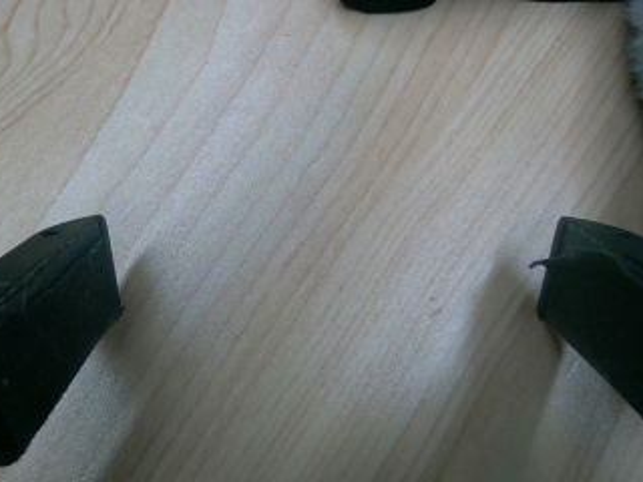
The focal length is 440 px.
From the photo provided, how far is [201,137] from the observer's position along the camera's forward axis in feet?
0.350

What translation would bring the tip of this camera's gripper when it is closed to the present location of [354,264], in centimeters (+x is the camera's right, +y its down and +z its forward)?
(0.8, 1.0, -0.8)

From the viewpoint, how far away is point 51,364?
0.063m

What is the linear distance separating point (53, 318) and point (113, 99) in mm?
67

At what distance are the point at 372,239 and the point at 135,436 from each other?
65 mm

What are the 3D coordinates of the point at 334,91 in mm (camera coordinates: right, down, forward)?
(3, -39, 113)

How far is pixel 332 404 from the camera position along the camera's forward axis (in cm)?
9.0

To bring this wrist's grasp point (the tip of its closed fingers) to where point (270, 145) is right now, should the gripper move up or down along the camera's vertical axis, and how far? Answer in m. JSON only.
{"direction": "up", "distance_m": 0.019}

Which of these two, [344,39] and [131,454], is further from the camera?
[344,39]

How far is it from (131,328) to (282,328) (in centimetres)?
3.3

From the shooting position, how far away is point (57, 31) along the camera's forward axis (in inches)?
4.47

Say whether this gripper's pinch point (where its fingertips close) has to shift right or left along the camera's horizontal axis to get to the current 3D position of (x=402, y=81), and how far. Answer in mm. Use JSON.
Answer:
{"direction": "right", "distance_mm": 22}

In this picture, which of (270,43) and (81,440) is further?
(270,43)

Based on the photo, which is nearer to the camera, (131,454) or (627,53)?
(131,454)

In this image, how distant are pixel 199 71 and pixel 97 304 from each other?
0.067 metres

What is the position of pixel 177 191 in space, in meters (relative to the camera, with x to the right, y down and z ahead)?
(-0.034, -0.012, 0.102)

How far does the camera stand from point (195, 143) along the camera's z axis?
0.106m

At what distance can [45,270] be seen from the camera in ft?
0.207

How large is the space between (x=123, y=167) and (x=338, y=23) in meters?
0.069

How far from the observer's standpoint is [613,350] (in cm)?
7.2

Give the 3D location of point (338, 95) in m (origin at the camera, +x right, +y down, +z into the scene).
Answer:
(0.004, -0.037, 0.112)

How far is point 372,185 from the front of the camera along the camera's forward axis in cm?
10.5

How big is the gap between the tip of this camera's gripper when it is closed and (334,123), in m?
0.025

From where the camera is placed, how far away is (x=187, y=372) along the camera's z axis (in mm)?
90
